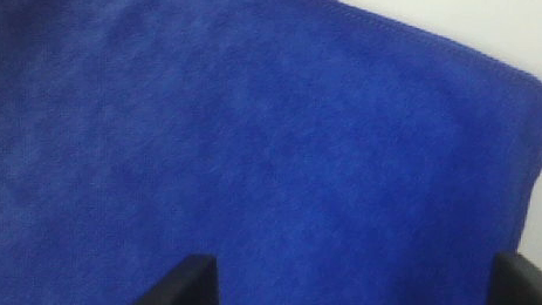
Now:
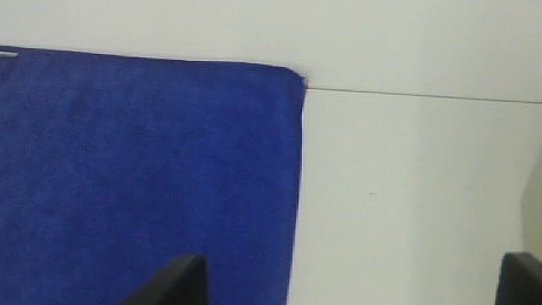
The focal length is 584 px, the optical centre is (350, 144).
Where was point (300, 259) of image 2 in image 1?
out of view
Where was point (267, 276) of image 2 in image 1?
out of view
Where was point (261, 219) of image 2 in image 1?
out of view
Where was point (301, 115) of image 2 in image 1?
[533, 184]
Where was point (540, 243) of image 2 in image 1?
out of view
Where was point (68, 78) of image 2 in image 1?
out of view
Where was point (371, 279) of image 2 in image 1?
out of view
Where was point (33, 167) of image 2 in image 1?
[24, 106]
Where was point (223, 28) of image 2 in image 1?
out of view
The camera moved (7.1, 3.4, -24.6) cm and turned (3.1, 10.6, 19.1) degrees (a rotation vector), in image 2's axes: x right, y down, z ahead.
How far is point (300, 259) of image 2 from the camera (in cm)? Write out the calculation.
In image 1: out of view, so can't triangulate
Depth by eye ≈ 45.2 cm
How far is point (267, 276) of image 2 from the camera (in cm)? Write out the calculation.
In image 1: out of view, so can't triangulate
Depth by eye ≈ 44.6 cm
